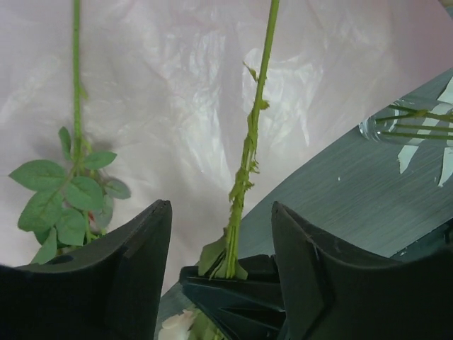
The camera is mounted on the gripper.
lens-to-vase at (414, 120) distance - 32 cm
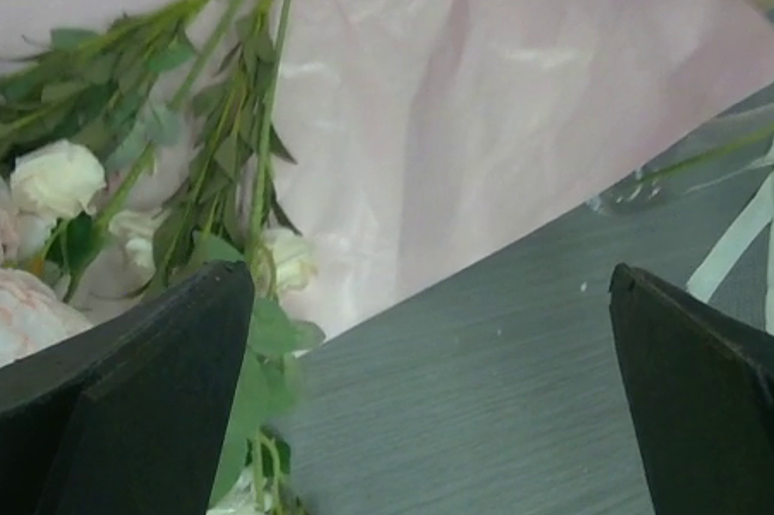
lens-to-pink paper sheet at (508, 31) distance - 49 cm
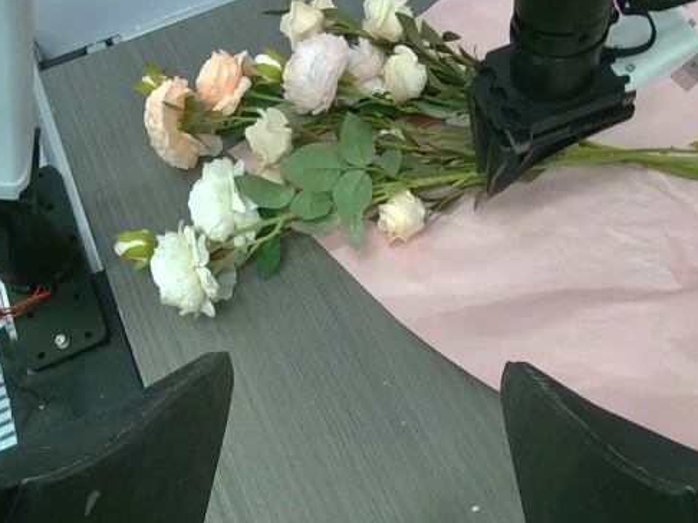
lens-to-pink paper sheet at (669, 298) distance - 45 cm
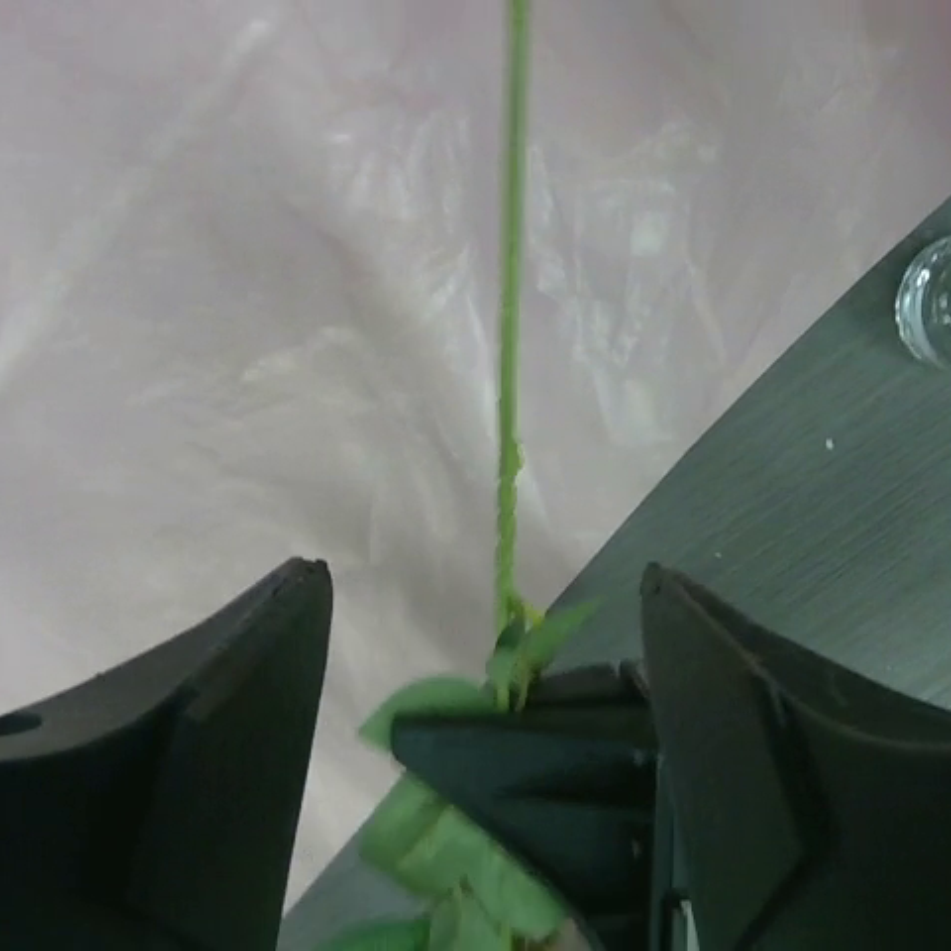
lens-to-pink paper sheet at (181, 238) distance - 34 cm
